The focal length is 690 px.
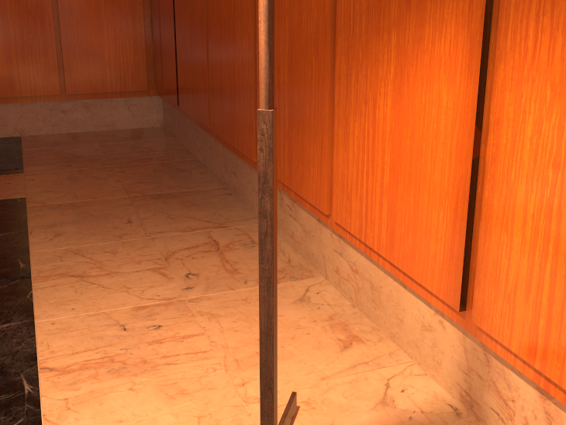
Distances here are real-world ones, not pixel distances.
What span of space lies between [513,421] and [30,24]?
4284 mm

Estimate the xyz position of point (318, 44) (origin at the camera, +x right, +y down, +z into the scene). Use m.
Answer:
(0.12, -0.57, 2.30)

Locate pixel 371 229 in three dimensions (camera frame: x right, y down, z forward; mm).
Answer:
(270, 50, 2084)

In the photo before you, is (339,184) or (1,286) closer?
(339,184)

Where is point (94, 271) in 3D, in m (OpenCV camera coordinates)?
(-0.73, 0.23, 2.67)

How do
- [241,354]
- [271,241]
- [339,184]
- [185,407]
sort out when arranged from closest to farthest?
[271,241] → [185,407] → [241,354] → [339,184]

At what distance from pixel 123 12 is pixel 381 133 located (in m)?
3.53

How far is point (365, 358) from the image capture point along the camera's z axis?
2.05 metres

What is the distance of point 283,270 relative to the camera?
2677mm

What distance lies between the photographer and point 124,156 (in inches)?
174

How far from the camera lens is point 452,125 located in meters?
1.63

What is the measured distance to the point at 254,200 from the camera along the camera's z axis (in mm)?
3339

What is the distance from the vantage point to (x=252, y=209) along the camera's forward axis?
3.39 m

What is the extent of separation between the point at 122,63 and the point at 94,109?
40 cm

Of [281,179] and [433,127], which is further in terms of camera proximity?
[281,179]

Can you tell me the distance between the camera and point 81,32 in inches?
193

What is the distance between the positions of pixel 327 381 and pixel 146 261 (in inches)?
43.3

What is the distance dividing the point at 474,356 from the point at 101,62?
4.00m

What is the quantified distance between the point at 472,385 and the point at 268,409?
0.58m

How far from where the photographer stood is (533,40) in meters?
1.33

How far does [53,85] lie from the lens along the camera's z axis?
4.94 meters

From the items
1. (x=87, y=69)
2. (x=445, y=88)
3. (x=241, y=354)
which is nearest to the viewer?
(x=445, y=88)

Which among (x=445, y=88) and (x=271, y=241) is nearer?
(x=271, y=241)
